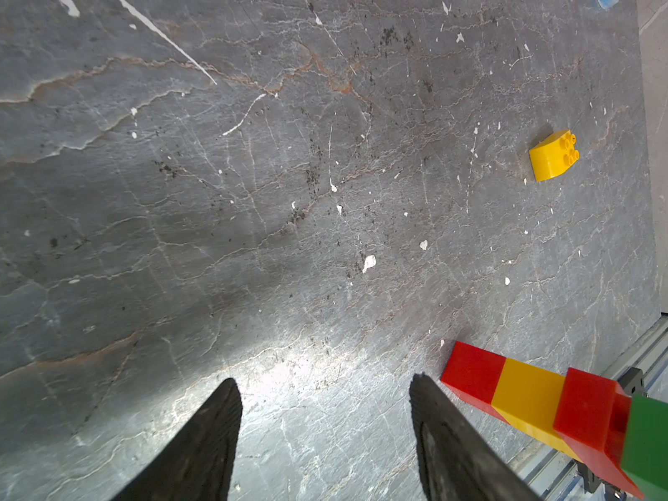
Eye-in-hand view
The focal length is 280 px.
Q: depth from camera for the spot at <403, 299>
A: 0.195 meters
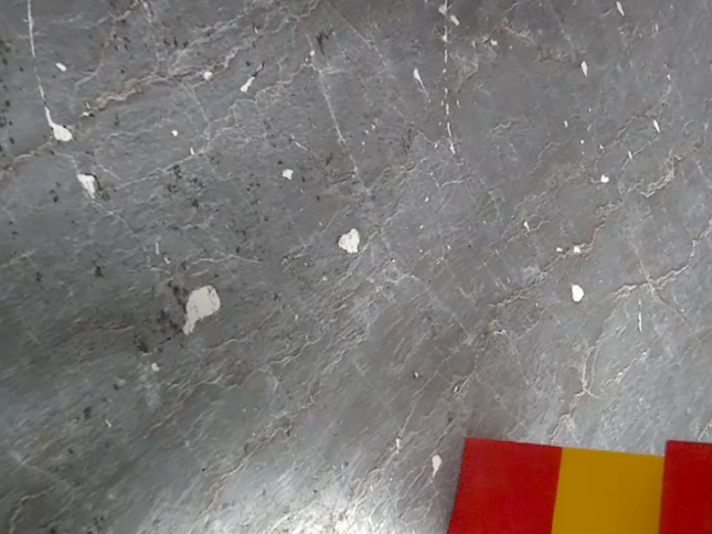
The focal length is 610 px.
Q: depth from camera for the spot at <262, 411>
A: 0.161 meters
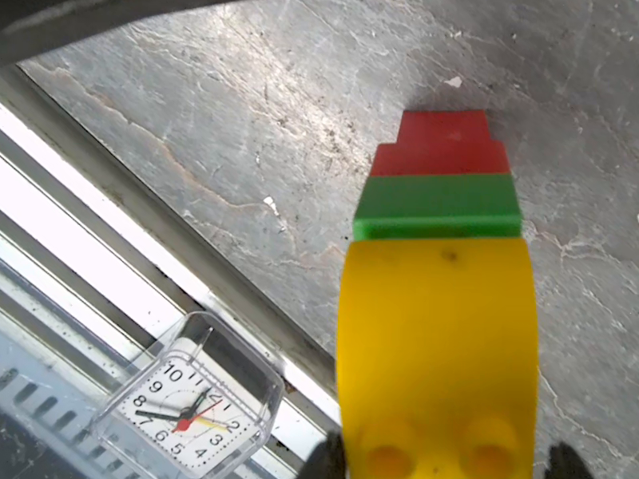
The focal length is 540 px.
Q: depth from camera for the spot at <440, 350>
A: 0.092 meters
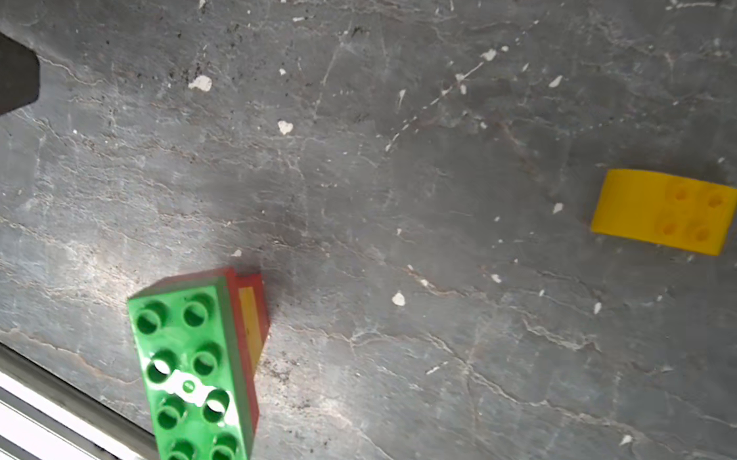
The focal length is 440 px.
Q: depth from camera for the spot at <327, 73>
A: 0.251 meters
